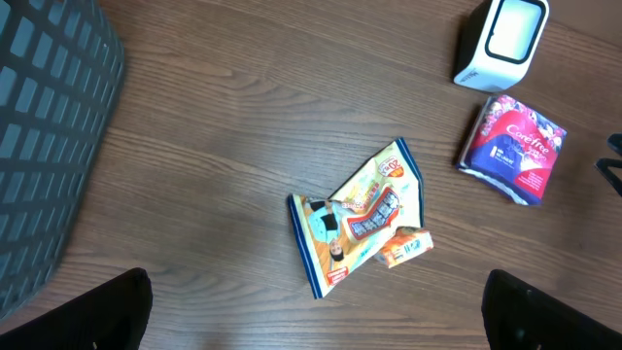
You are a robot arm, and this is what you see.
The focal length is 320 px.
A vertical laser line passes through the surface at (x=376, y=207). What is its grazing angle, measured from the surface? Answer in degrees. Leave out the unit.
24

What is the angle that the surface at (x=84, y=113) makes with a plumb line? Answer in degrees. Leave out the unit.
6

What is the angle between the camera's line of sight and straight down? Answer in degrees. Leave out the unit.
10

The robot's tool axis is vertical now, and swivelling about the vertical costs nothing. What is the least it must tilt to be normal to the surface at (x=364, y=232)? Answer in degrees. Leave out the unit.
54

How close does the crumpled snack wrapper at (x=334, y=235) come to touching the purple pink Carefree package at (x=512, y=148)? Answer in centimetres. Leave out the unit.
6.3

